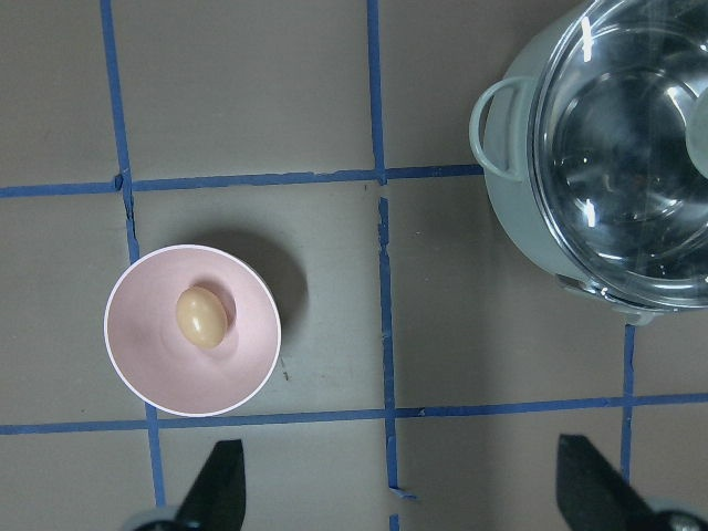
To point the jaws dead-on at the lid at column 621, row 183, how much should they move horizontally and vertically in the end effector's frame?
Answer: Shift 21.7 cm to the right and 9.8 cm up.
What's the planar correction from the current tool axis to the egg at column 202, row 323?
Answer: To line the gripper up with the egg at column 202, row 323 in its own frame, it should move 15.4 cm to the left and 2.7 cm down.
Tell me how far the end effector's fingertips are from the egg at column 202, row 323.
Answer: About 33.9 cm from the egg at column 202, row 323.
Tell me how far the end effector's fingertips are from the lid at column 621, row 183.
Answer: About 38.6 cm from the lid at column 621, row 183.
